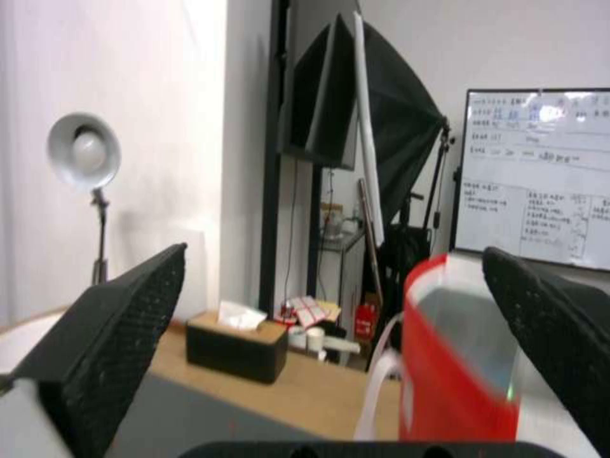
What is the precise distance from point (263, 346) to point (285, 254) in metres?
0.57

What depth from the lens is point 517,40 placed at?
7.459ft

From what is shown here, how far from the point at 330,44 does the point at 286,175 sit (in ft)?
1.23

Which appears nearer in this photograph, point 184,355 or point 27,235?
point 184,355

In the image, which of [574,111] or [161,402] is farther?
[574,111]

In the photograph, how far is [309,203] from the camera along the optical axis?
1458mm

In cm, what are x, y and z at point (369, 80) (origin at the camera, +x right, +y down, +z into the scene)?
(25.0, -44.4, 120.5)

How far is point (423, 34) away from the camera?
2490 mm

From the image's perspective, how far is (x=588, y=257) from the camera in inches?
83.58

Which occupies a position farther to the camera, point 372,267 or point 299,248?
point 372,267

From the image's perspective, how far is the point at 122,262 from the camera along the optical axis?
0.98 meters

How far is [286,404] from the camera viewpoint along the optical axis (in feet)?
2.10

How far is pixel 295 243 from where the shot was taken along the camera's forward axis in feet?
4.36

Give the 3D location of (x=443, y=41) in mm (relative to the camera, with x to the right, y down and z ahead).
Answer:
(1098, -1141, 2443)

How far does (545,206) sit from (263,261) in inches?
85.80

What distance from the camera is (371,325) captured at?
2.56 meters

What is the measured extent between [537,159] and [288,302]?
1.99 meters
